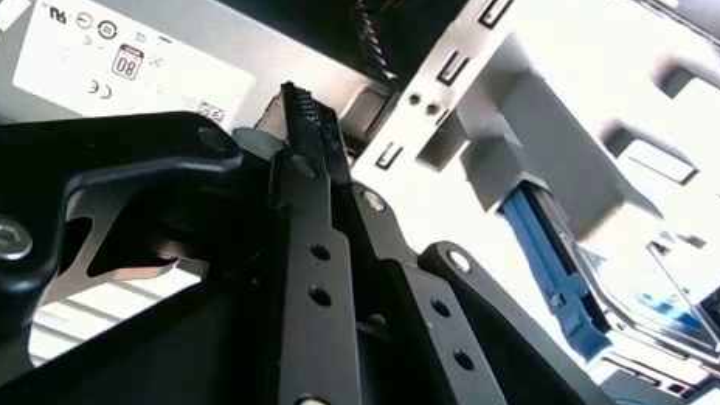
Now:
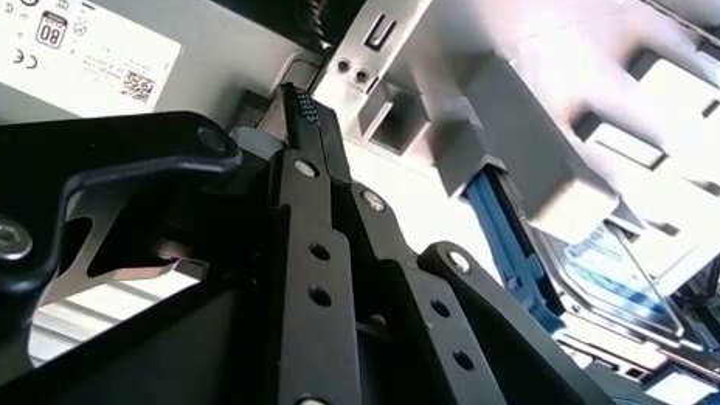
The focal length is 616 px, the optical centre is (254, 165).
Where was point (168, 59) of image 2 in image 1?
[240, 90]
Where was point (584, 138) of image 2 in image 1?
[616, 155]
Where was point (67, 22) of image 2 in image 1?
[143, 55]
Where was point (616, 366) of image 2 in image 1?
[658, 382]
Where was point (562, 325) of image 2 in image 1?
[608, 342]
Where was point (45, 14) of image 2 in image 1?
[122, 47]
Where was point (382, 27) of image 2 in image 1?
[454, 62]
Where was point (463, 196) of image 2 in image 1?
[499, 211]
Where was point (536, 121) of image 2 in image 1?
[575, 139]
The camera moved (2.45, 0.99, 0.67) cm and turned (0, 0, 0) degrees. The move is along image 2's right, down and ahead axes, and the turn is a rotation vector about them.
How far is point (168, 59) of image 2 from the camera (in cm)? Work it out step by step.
Match in image 1: (240, 90)
Lens distortion: small
Without the rotation = (240, 90) rotated by (0, 0, 0) degrees = (240, 90)
Shift in x = 240 - 168 = 72 px
Pixels from centre = 240 - 254 = -14 px
Depth = (focal length × move right - pixels from centre × move ahead) / shift = (616 × 2.45 - (-14) × 0.67) / 72 = (1509.2 - (-9.38)) / 72 = 1518.58 / 72 = 21.1 cm
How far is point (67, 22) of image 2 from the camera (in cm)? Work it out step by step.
Match in image 1: (143, 55)
Lens distortion: small
Without the rotation = (143, 55) rotated by (0, 0, 0) degrees = (143, 55)
Shift in x = 143 - 67 = 76 px
Pixels from centre = 143 - 254 = -111 px
Depth = (focal length × move right - pixels from centre × move ahead) / shift = (616 × 2.45 - (-111) × 0.67) / 76 = (1509.2 - (-74.37)) / 76 = 1583.57 / 76 = 20.8 cm
